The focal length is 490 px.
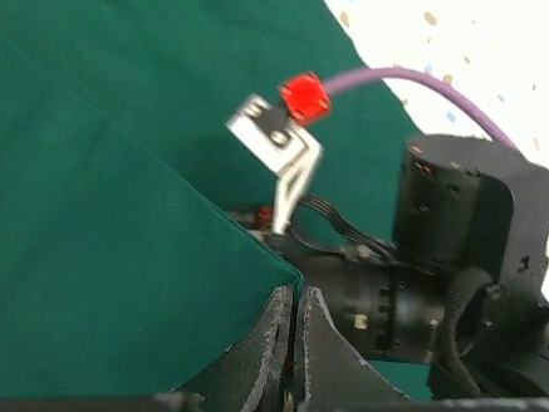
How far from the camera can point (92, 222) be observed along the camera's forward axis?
30.6cm

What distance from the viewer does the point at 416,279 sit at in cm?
22.9

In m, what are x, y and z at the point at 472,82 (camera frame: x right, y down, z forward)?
(0.206, -0.128, 0.489)

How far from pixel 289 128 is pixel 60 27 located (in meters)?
0.171

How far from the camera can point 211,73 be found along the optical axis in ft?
1.168

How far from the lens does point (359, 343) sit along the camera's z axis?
23.2 centimetres

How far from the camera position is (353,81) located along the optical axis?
242mm

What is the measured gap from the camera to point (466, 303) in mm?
201

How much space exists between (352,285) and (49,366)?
6.85 inches

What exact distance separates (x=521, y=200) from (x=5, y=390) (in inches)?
10.69

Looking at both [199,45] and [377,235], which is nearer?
[199,45]

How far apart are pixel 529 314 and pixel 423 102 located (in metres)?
0.278

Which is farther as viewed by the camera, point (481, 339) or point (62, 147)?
point (62, 147)

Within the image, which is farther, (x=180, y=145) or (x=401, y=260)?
(x=180, y=145)

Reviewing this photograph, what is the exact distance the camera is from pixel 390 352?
23.2 cm

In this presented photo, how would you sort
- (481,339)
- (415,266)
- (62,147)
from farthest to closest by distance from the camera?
(62,147) → (415,266) → (481,339)

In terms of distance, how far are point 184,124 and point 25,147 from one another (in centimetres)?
9.5

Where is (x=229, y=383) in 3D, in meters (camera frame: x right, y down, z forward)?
(-0.007, 0.029, 0.080)

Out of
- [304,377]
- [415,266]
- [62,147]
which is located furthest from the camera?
[62,147]

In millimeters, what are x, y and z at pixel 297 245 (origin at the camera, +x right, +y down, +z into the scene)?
(12, 20, 249)

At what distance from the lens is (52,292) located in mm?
290

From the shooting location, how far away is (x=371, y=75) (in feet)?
0.808
